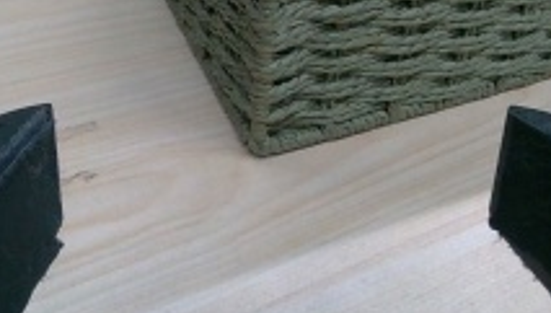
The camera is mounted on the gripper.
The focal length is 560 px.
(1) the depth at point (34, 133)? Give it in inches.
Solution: 3.5 in
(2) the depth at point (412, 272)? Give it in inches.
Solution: 7.9 in
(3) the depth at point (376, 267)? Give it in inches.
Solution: 7.9 in
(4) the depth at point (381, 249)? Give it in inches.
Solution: 8.1 in
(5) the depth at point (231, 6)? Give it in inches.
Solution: 8.2 in
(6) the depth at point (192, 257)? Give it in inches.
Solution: 7.8 in
